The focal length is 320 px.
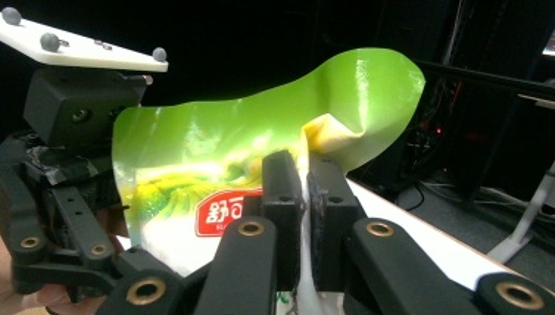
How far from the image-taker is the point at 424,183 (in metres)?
2.068

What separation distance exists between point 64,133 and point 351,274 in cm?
15.5

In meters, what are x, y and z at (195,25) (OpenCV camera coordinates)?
(-0.321, -0.511, 1.237)

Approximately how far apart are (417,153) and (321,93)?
1966 millimetres

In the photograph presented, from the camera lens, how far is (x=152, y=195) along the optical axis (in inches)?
5.60

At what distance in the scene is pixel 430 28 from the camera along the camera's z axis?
1433 millimetres

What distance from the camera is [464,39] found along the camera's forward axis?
5.783ft

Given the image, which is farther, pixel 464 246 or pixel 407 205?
pixel 407 205

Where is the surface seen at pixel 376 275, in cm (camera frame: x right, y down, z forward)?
(1.9, 2.2, 6.1)

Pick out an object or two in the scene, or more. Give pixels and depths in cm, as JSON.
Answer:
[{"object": "crinkled bag", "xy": [262, 136], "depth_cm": 13.6}]

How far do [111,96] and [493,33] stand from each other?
2053mm

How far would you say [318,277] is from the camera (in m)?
0.081

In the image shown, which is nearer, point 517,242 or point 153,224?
point 153,224

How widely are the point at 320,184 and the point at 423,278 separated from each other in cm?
3.6

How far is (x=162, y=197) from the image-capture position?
0.137 m

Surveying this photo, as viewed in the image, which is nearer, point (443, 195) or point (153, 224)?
point (153, 224)

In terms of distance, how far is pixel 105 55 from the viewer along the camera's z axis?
15.7 centimetres

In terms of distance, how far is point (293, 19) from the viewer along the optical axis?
150.2 cm
